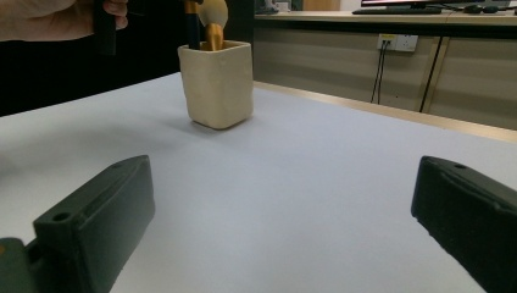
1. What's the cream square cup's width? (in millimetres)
97 mm
